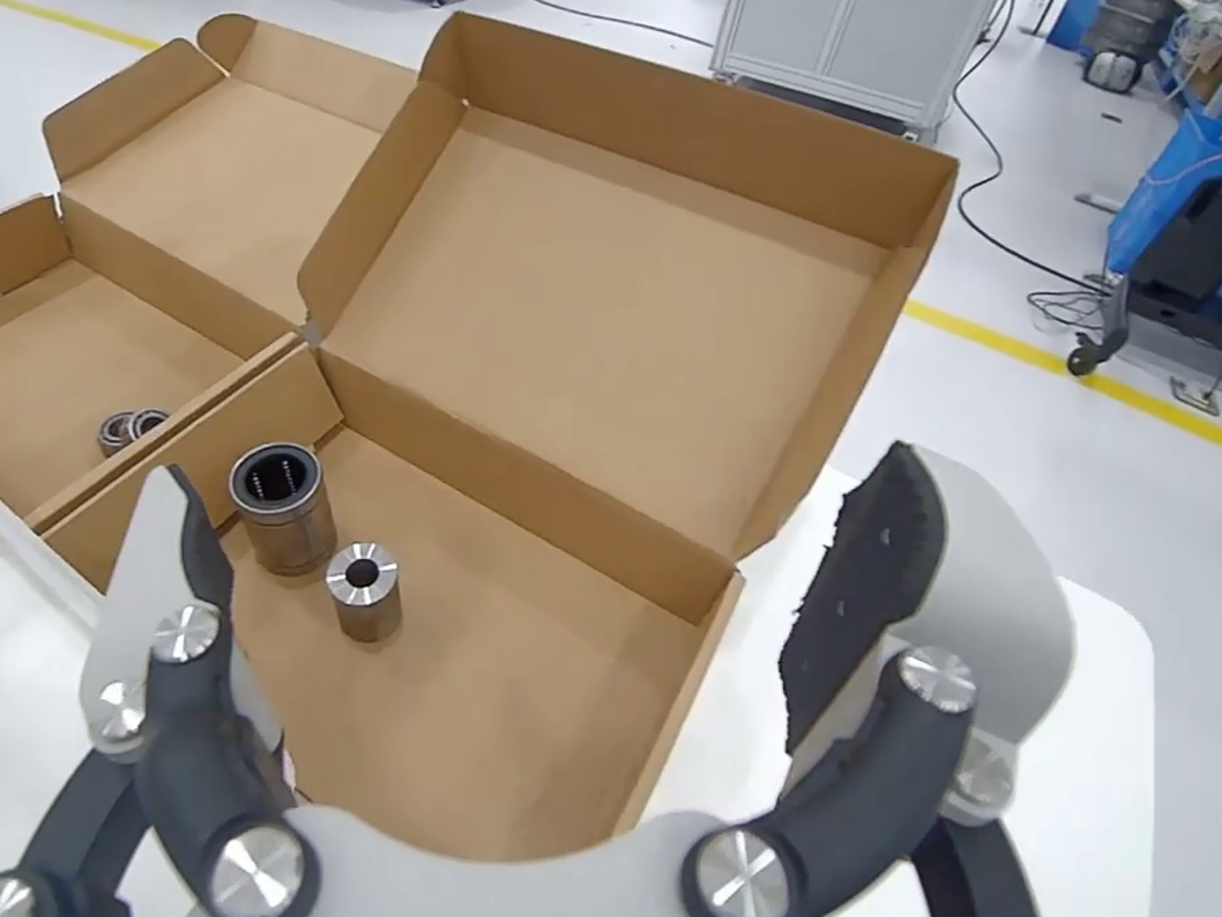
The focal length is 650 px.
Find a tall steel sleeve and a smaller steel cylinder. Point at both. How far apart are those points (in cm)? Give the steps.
Tall steel sleeve: at (280, 504), depth ≈ 35.2 cm
Smaller steel cylinder: at (362, 586), depth ≈ 36.9 cm
Gap across the image ≈ 6.3 cm
Depth gap = 36.9 − 35.2 = 1.7 cm
Distance = √(gap across the image² + depth gap²) = √(6.3² + 1.7²) = 6.5 cm
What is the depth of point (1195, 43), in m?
1.57
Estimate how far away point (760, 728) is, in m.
0.36
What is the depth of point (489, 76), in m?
0.43
